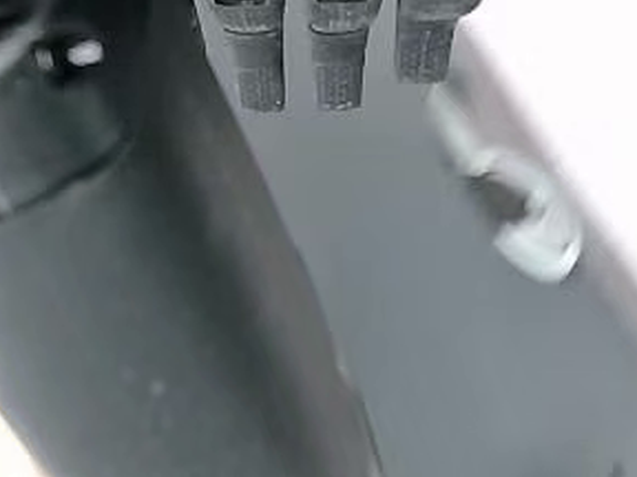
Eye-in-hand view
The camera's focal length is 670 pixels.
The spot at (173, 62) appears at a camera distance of 6.3 centimetres.
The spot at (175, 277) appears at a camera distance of 7.0 centimetres.
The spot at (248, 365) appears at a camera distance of 8.2 centimetres.
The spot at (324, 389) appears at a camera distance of 9.5 centimetres.
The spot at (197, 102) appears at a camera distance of 6.8 centimetres.
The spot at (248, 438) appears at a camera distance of 8.7 centimetres.
